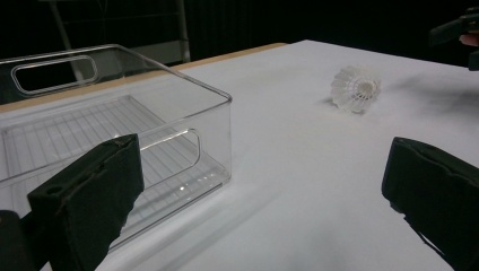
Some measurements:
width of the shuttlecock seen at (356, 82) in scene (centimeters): 5.8
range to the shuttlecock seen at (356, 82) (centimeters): 33.1
